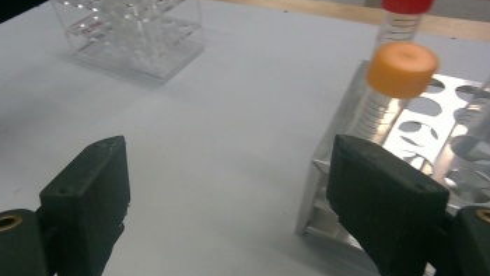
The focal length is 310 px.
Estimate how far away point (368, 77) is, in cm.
11.6
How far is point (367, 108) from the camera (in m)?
0.124
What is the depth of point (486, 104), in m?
0.142
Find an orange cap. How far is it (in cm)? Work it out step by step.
Position in the image: (403, 65)
Edges: (393, 97), (411, 44)
Size in the image = sqrt((411 - 393)**2 + (97 - 44)**2) = 56 px
Real size ~ 2.0 cm
Distance from the camera = focal length * real size / size in the image = 310 * 2.0 / 56 = 11.1 cm
